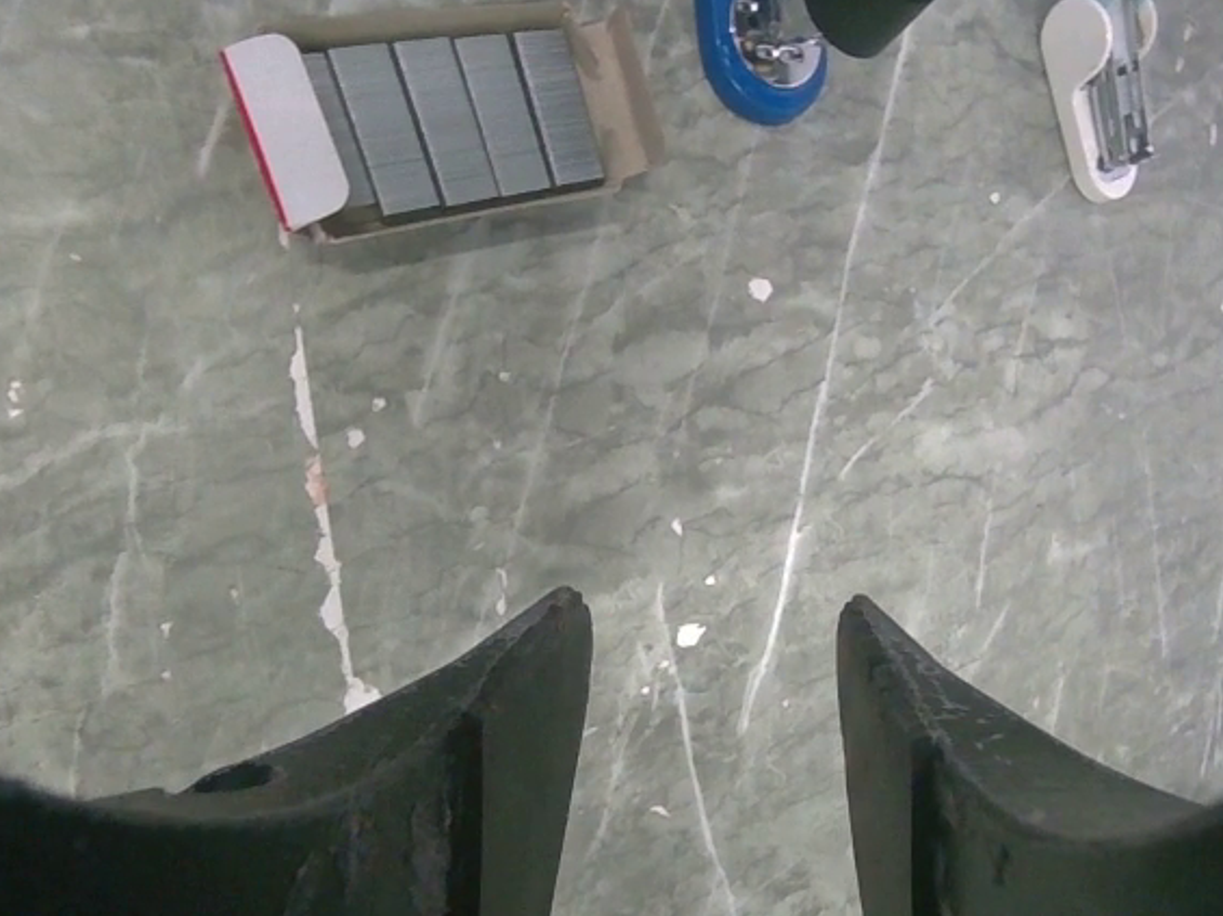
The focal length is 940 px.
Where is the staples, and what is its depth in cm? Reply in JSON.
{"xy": [449, 118], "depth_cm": 20.3}
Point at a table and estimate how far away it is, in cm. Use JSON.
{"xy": [1133, 518], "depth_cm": 34.7}
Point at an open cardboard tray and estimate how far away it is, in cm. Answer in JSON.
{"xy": [624, 85], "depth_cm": 22.1}
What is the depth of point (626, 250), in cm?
23.3
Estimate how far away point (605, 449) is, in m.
0.23
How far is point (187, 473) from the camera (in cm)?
18.4
